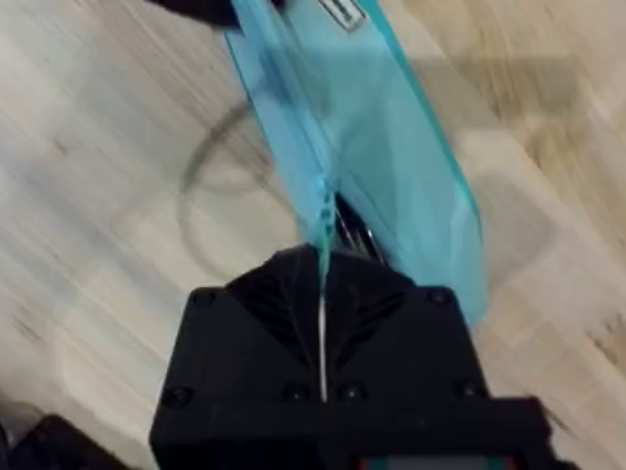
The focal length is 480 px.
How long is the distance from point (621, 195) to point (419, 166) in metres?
0.154

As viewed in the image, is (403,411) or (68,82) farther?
(68,82)

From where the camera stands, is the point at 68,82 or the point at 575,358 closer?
the point at 68,82

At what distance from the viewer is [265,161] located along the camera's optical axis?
0.300 metres

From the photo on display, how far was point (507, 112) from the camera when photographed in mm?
285

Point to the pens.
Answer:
(352, 233)

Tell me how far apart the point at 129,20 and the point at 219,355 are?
22.2 cm

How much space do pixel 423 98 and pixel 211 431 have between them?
19.7cm

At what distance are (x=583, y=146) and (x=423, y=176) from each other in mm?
124

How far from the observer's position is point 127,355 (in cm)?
35.2

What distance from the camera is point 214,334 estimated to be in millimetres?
152

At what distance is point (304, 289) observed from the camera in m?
0.174

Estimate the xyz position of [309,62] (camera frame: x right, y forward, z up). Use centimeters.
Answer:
(-0.2, 22.2, 8.1)

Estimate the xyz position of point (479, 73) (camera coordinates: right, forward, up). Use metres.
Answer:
(0.098, 0.278, 0.095)

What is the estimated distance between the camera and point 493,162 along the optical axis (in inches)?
11.61

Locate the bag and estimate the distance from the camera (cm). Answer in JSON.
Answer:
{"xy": [378, 145], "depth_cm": 23.2}

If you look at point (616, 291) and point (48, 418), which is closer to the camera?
point (616, 291)

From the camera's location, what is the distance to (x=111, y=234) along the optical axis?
320 millimetres

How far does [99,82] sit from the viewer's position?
11.30 inches
